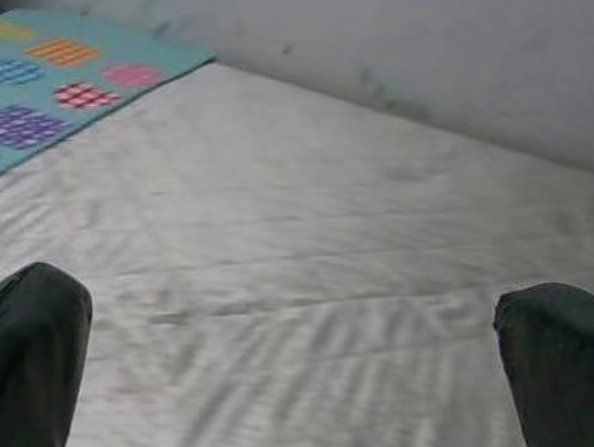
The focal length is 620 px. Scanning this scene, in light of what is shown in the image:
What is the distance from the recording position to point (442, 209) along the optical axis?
108.2 centimetres

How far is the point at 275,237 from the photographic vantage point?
0.897 meters

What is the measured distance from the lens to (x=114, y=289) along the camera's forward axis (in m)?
0.727

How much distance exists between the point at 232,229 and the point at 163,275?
15.7 centimetres

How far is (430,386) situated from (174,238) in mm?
383

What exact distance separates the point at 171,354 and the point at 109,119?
604 millimetres

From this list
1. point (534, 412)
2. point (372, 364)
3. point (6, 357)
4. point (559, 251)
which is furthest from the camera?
point (559, 251)

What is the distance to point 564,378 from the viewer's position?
0.085 meters

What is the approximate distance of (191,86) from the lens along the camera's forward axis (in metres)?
1.325

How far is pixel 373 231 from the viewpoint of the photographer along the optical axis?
97.3cm

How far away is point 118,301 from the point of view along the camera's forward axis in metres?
0.710

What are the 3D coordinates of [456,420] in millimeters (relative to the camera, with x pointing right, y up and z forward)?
(170, -211, 666)

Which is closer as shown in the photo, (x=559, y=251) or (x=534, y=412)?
(x=534, y=412)

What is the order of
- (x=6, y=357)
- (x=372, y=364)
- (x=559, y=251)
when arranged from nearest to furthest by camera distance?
(x=6, y=357), (x=372, y=364), (x=559, y=251)

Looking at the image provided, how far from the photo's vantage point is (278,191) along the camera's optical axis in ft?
3.332

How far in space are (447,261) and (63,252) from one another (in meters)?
0.545

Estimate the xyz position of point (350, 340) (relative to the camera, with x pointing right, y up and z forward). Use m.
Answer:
(0.064, -0.140, 0.740)

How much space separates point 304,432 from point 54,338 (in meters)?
0.560

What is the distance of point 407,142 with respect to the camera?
1.306 m

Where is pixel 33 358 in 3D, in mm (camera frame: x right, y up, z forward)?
(-32, -16, 71)

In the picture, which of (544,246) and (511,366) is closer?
(511,366)

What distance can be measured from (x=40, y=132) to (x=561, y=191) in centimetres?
96.4

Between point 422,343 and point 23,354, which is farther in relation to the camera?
point 422,343
